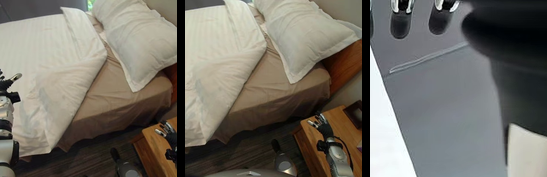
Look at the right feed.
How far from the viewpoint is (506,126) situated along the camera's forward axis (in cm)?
9.6

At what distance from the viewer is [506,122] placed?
9.4 cm

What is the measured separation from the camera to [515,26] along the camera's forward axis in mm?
69

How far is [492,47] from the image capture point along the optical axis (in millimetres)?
72

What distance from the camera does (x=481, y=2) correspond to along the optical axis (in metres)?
0.07

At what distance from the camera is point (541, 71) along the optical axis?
0.229 ft

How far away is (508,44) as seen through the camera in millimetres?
70
